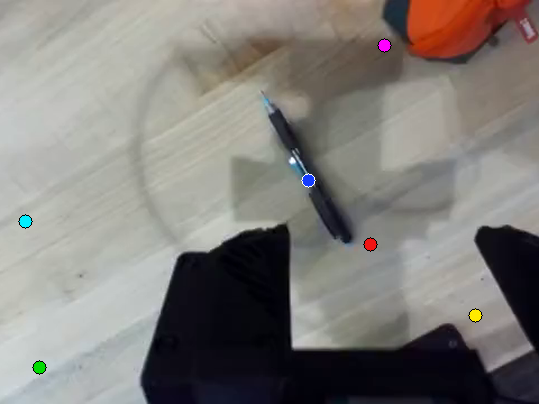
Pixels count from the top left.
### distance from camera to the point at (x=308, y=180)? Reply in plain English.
Roughly 0.343 m.

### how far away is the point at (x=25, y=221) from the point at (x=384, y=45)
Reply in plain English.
Straight line: 0.333 m.

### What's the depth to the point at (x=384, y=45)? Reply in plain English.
Maybe 0.320 m.

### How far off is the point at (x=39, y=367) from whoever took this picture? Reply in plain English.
Close to 0.394 m.

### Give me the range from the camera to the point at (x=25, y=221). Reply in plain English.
0.361 m or so.

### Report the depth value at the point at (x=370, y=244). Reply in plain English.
Estimated at 0.360 m.

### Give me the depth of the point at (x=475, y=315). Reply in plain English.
Somewhere near 0.375 m.

